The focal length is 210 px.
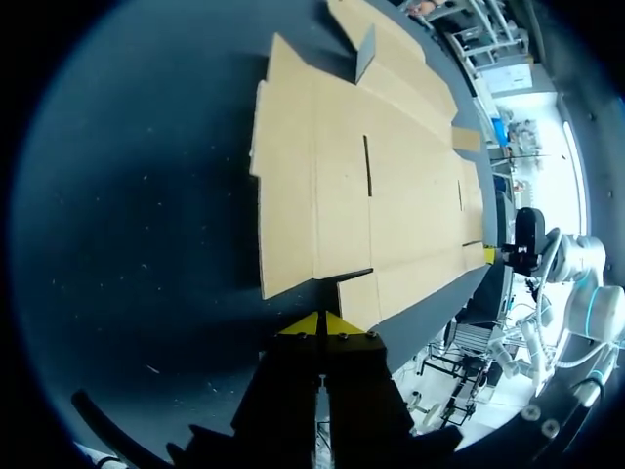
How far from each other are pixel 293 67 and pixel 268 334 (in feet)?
0.49

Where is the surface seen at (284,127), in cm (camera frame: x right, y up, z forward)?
(-1.8, 5.5, 8.7)

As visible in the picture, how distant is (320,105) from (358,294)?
0.393 ft

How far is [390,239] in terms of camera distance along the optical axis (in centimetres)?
14.2

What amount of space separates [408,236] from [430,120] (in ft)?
0.52

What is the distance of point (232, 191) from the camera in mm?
83

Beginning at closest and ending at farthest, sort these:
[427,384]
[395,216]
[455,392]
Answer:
[395,216] → [427,384] → [455,392]

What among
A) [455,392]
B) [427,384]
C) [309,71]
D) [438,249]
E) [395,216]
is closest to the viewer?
[309,71]

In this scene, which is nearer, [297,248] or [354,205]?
[297,248]

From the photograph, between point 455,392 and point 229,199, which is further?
point 455,392

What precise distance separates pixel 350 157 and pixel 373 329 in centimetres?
11.8

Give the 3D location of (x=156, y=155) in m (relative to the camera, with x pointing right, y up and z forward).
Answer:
(-0.070, 0.037, 0.061)

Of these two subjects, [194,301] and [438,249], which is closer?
[194,301]

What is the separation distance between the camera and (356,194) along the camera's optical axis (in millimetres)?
123

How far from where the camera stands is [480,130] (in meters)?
0.45

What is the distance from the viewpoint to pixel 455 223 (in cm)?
22.3

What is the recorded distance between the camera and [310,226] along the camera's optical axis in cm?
10.4

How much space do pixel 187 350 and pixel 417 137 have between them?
0.24 m

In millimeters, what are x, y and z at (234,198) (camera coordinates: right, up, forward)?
(-38, 19, 83)

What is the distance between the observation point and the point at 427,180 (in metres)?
0.18

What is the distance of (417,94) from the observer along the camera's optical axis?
6.95 inches

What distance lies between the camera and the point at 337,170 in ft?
0.37

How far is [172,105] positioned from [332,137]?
0.09 metres
